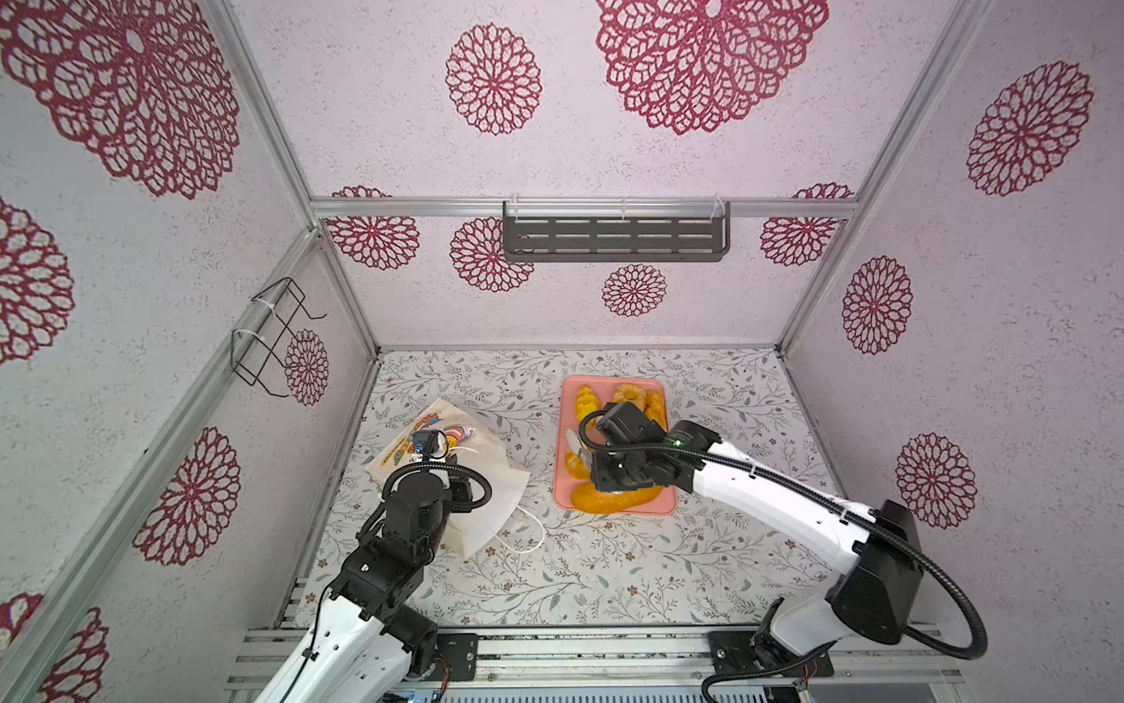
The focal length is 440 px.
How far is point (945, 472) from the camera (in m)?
0.776
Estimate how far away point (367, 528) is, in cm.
56.4
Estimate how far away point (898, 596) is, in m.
0.424
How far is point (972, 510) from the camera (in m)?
0.723
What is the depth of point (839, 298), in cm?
106.2
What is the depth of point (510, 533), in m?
0.904
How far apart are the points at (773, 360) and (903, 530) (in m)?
0.866
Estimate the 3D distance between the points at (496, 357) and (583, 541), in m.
0.571
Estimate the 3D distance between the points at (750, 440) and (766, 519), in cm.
59.3
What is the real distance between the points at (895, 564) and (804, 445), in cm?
67.2
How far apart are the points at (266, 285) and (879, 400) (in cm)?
126.8
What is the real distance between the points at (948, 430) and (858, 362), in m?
0.260
